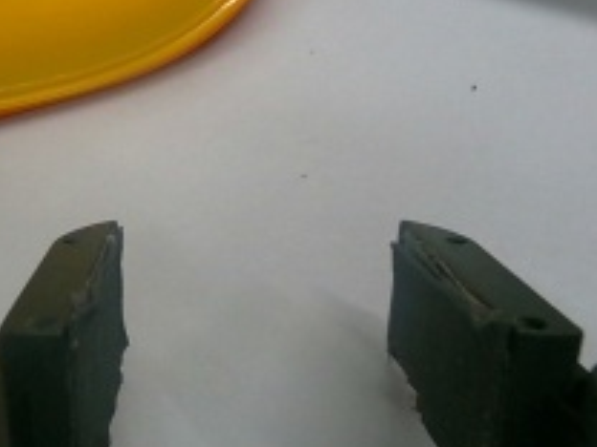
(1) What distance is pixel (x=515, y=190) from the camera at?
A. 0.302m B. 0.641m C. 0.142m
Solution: C
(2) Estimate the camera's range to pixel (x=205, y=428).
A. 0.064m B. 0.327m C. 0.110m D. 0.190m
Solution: C
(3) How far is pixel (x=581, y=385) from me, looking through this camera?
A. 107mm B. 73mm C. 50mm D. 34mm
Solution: B
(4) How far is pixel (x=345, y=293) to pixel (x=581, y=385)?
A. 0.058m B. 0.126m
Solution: A
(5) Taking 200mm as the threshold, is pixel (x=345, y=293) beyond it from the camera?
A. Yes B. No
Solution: B
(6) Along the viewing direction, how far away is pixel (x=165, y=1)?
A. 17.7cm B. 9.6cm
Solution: A
